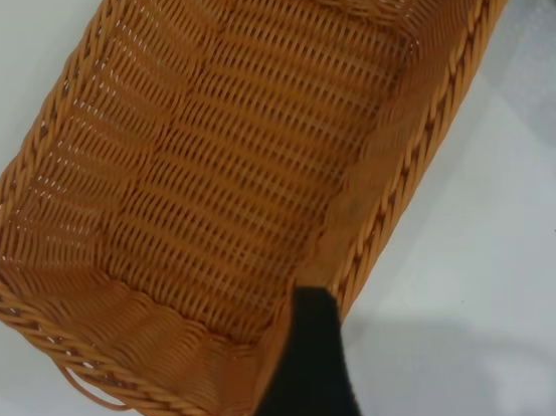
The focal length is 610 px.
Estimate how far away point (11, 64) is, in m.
0.472
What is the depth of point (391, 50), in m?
0.399
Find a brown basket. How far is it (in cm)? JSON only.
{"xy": [239, 128], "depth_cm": 40.6}
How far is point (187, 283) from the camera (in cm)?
39.0
